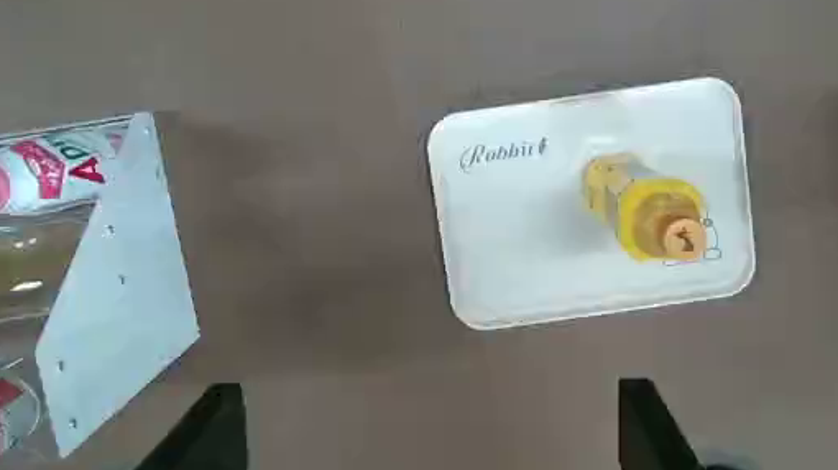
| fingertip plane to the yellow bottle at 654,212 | 29 centimeters |
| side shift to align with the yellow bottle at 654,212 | right: 14 centimeters |
